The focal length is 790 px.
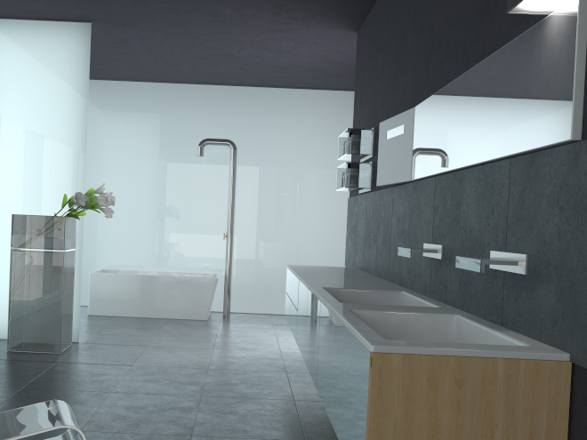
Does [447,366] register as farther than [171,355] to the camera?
No

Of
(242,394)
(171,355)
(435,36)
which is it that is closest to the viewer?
(435,36)

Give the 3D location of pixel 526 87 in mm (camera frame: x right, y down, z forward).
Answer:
(997, -568, 3484)

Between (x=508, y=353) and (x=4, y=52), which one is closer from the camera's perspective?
(x=508, y=353)

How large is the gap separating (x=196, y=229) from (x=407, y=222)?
759cm

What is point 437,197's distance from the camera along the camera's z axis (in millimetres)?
5031

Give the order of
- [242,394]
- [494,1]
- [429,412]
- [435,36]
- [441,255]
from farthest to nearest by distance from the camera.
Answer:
[242,394]
[435,36]
[441,255]
[494,1]
[429,412]

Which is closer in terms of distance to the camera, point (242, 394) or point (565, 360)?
point (565, 360)

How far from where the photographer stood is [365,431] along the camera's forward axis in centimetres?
288

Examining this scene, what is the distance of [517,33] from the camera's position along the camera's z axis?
3755mm

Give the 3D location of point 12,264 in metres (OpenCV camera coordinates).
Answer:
(-3.04, 0.48, 8.33)

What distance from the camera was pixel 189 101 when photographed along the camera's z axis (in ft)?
42.9

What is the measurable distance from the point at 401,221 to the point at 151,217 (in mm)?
7602

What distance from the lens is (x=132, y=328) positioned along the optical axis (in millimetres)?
10618

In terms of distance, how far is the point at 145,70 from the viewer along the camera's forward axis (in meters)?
12.1

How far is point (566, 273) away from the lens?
9.84 ft

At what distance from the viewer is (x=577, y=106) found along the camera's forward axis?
2.98 m

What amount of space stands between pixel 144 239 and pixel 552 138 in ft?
34.3

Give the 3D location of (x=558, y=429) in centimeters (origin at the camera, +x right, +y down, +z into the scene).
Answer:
(96, 77, 292)

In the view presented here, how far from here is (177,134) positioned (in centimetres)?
1304

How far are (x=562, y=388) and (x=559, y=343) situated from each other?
0.59 ft

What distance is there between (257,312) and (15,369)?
6.07 m

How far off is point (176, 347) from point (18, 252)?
216cm
